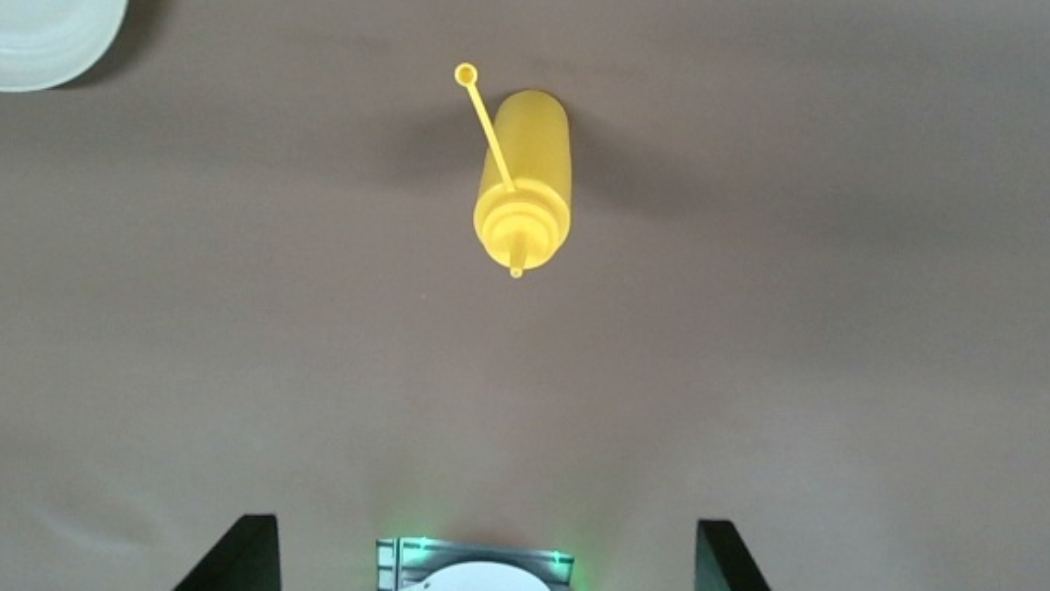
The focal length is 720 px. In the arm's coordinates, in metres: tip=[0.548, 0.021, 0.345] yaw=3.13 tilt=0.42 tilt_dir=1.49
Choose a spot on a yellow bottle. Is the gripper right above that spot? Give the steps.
Yellow bottle: pixel (525, 190)
Spot straight below the gripper: (525, 175)
Offset right in the image ≈ 0.001 m
Offset up in the image ≈ -0.004 m
Image right, in the arm's axes = (cos(yaw), sin(yaw)) = (cos(3.13), sin(3.13)) = (-1.000, 0.012)
Image up, in the arm's axes = (-sin(yaw), cos(yaw)) = (-0.012, -1.000)
Move = offset right * image right + offset up * image up = 0.001 * (-1.000, 0.012) + (-0.004) * (-0.012, -1.000) = (-0.001, 0.004) m
Goal = tip + move = (0.548, 0.021) + (-0.001, 0.004) = (0.547, 0.025) m
Length of the move = sqrt((-0.001)^2 + 0.004^2) = 0.004 m
Lined up (within 0.02 m)? 0.004 < 0.02, so yes
